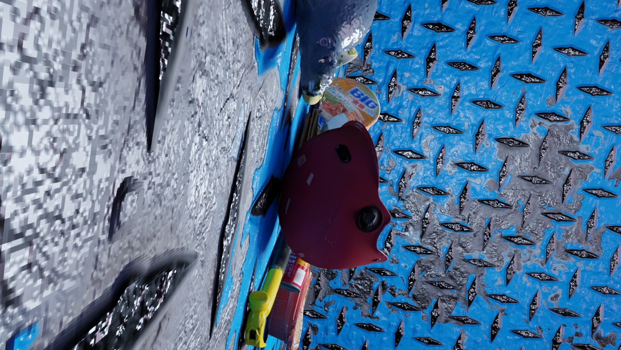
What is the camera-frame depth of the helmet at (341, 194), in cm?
69.8
